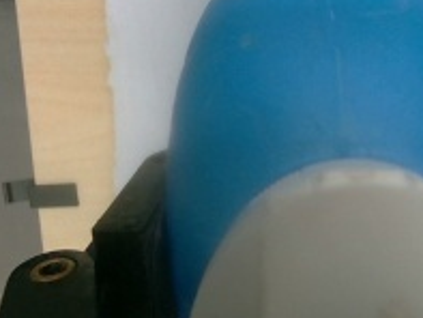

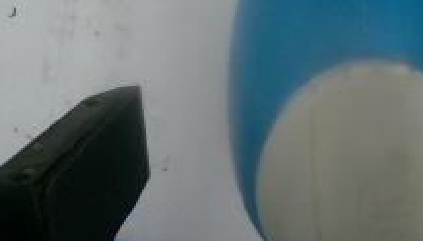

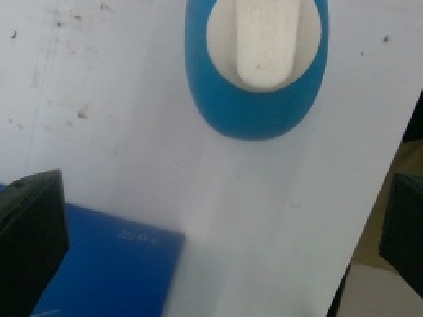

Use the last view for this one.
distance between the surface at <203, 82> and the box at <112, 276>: 157 mm
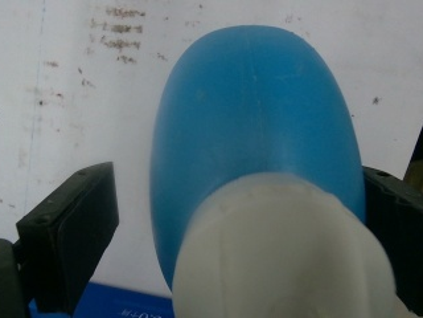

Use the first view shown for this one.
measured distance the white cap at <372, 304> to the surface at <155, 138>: 357 mm
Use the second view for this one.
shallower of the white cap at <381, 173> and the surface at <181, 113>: The white cap at <381, 173>
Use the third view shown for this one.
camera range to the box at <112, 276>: 225 mm
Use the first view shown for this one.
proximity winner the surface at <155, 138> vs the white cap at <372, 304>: The white cap at <372, 304>
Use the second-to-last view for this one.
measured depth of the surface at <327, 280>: 316 mm
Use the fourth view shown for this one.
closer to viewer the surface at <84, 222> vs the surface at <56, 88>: The surface at <84, 222>
